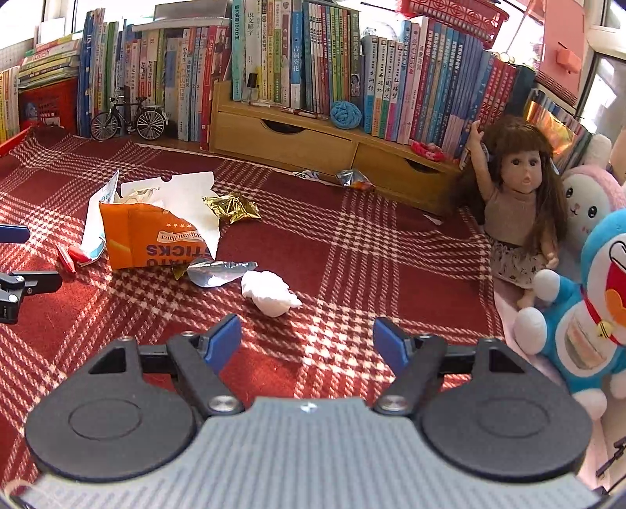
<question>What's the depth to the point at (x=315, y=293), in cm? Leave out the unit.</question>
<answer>28.4</answer>
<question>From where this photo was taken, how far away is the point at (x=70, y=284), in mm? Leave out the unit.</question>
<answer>216</answer>
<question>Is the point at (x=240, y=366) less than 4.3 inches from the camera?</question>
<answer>no</answer>
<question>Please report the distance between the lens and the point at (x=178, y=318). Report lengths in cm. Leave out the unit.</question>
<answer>22.6</answer>
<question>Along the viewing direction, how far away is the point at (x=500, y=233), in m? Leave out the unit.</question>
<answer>0.365</answer>
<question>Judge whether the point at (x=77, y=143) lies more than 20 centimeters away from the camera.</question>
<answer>yes</answer>
